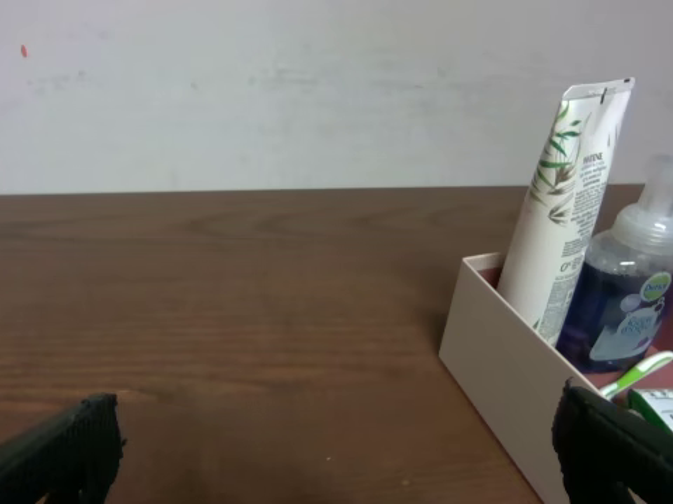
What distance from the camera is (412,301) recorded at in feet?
1.380

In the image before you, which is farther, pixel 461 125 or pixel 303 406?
pixel 461 125

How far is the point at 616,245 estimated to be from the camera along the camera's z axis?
0.311 metres

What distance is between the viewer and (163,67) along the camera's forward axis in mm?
513

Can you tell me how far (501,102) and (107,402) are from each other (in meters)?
0.633

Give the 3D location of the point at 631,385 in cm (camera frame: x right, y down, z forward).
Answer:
(22.2, 10.1, 34.3)

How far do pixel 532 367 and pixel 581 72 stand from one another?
522 mm

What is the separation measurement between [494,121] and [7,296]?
0.598 metres

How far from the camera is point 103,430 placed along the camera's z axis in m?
0.088

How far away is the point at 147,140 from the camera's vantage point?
55.2 cm

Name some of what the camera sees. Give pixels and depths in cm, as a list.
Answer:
- pale wall [229,83]: 53.5 cm
- container [494,363]: 28.9 cm

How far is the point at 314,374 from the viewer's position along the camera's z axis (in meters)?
0.337

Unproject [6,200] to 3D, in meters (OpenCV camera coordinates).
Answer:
(-0.401, -0.062, 0.541)

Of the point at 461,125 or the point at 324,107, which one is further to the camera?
the point at 461,125

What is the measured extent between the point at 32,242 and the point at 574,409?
52.4 cm

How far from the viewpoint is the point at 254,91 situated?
546 mm

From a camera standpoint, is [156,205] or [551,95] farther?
[551,95]

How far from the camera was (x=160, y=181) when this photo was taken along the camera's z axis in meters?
0.582
